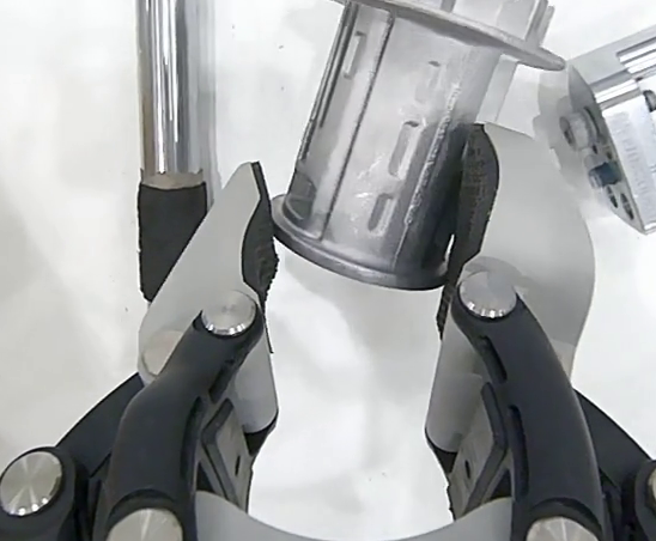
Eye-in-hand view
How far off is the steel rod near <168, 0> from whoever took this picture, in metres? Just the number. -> 0.138
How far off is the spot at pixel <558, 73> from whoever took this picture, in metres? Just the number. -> 0.138
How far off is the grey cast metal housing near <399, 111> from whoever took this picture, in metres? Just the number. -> 0.094
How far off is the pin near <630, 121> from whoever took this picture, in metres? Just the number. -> 0.118
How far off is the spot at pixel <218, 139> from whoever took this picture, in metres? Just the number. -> 0.162
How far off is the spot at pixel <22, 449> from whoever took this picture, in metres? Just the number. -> 0.211
